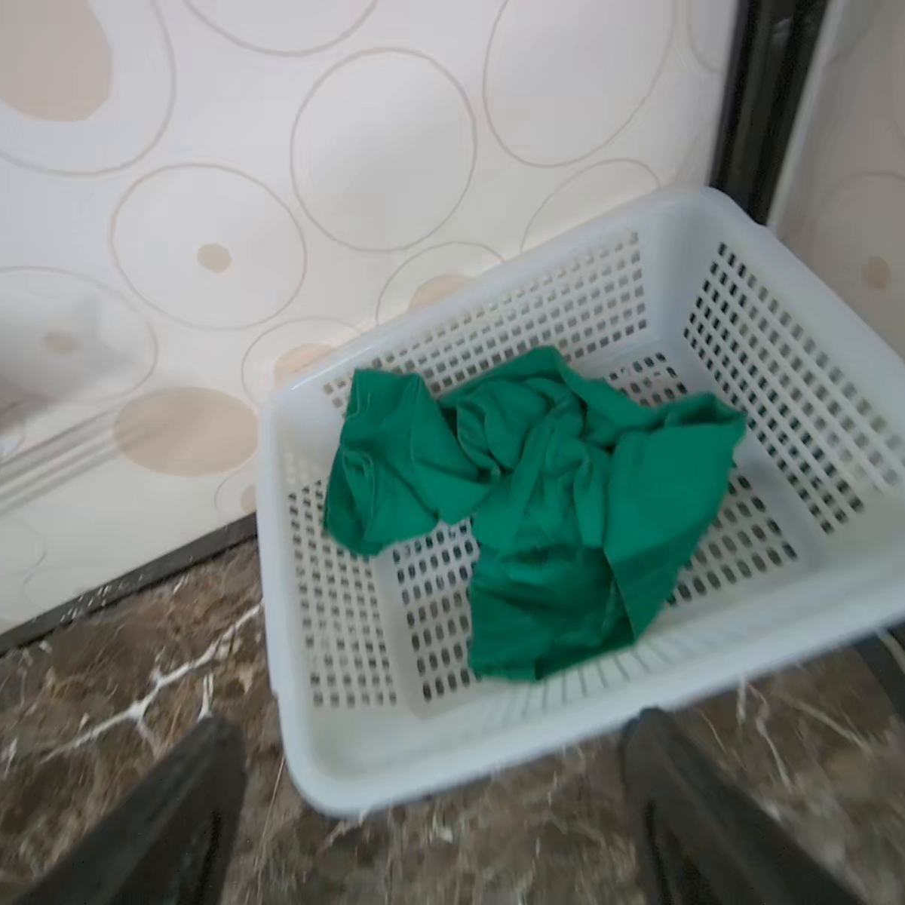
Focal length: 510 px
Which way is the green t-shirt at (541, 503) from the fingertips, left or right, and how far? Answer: right by 7.1 centimeters
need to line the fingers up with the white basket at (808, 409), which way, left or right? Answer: right
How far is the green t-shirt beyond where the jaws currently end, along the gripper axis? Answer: 22.4 centimeters
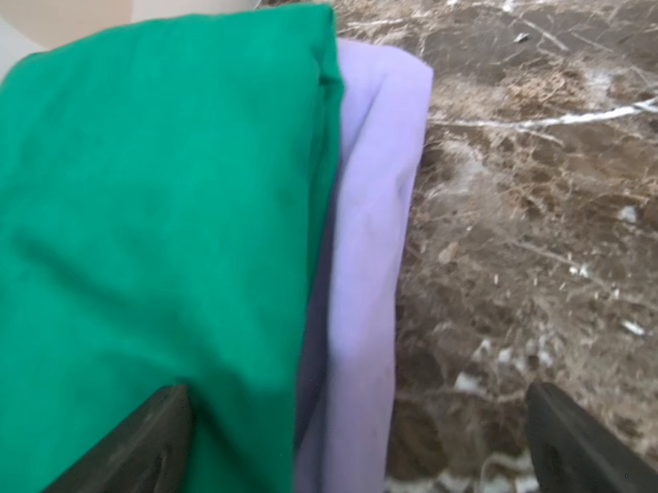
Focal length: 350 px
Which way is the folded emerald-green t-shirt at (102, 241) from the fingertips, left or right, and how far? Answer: left by 8.5 centimeters
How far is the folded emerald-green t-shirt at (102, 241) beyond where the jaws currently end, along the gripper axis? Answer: 3.8 centimeters
